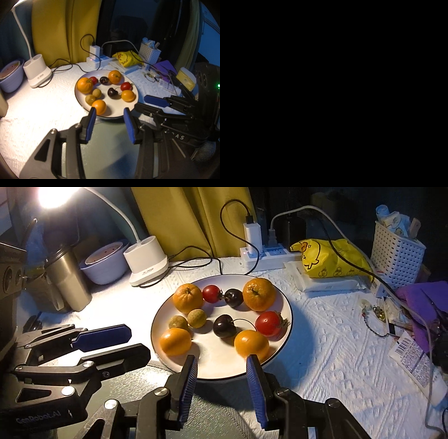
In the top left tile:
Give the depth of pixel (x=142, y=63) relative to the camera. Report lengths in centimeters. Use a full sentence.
Measured from the camera, pixel (x=142, y=63) is 39.8cm away.
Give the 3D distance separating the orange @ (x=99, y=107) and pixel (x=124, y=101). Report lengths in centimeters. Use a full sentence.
Measured in 3D, the distance from the orange @ (x=99, y=107) to pixel (x=124, y=101) is 8.7cm.
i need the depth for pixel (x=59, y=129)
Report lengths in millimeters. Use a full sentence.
The depth of pixel (x=59, y=129) is 149mm.
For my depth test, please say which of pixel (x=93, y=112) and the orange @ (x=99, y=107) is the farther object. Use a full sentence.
Comparing pixel (x=93, y=112) with the orange @ (x=99, y=107), the object at greater depth is the orange @ (x=99, y=107).
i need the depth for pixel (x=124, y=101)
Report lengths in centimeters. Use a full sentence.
The distance from the camera to pixel (x=124, y=101) is 23.5cm.
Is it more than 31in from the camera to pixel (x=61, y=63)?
No
